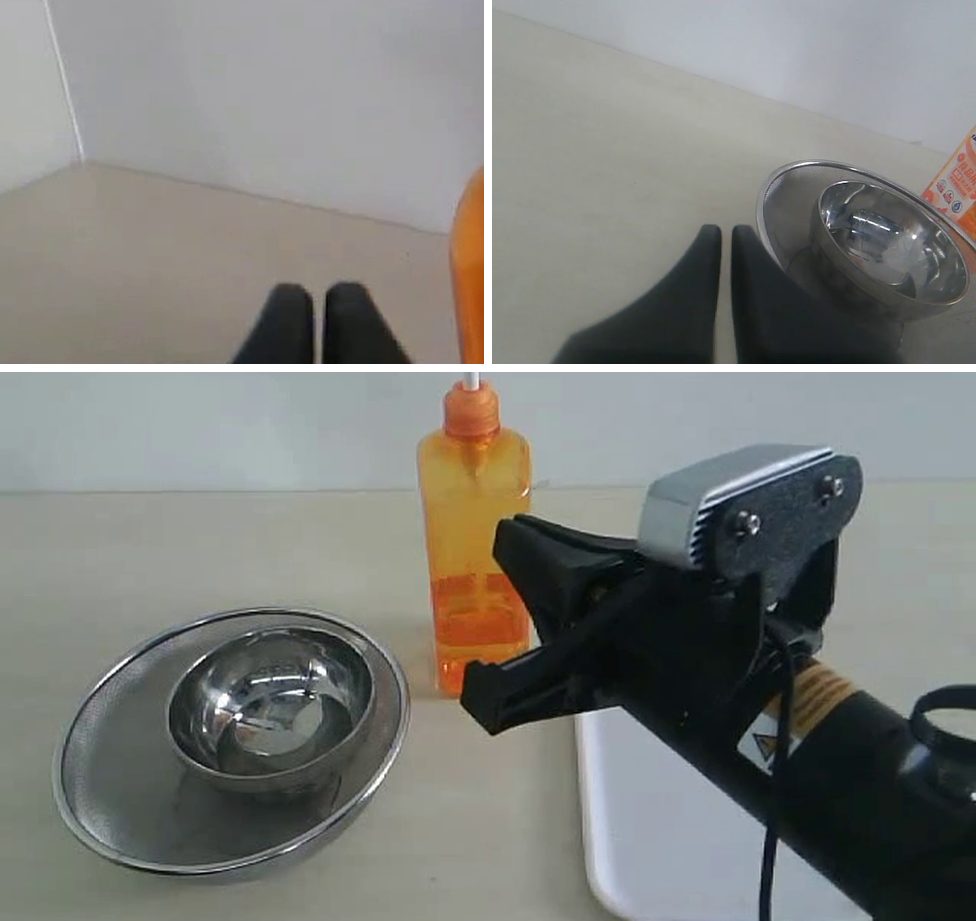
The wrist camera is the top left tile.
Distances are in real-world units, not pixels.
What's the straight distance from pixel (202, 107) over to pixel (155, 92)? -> 66 millimeters
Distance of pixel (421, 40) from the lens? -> 582 millimeters
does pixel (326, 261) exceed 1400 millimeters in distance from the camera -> no
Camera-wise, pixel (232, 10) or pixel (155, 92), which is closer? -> pixel (232, 10)
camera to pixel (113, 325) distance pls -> 617 millimeters
